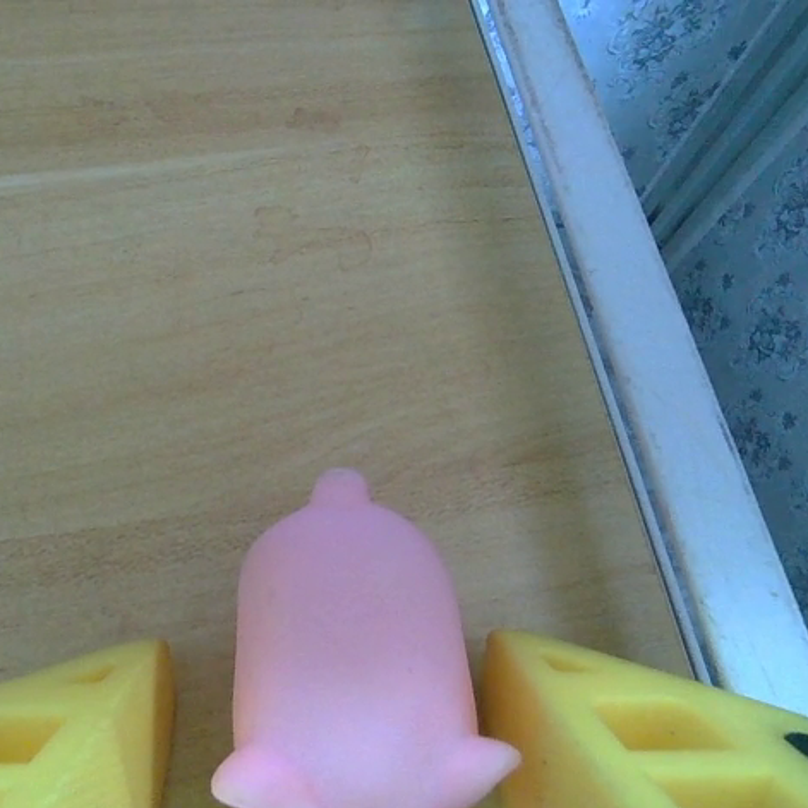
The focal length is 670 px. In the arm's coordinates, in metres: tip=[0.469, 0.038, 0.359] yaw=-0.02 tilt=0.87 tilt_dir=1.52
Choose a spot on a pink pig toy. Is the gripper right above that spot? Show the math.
Pink pig toy: at (355, 702)
Where the gripper would land: (329, 666)
Error right in the picture ≈ 0.003 m
Error up in the picture ≈ -0.005 m
Picture right, in the arm's axes = (cos(yaw), sin(yaw)) = (cos(-0.02), sin(-0.02)) = (1.000, -0.020)
Picture up, in the arm's axes = (-sin(yaw), cos(yaw)) = (0.020, 1.000)
Move = error right × picture right + error up × picture up = 0.003 × (1.000, -0.020) + (-0.005) × (0.020, 1.000) = (0.003, -0.005) m
Target = tip + move = (0.469, 0.038) + (0.003, -0.005) = (0.472, 0.033) m
Length of the move = √(0.003² + (-0.005)²) = 0.006 m
Lined up (within 0.02 m)? 0.006 < 0.02, so yes
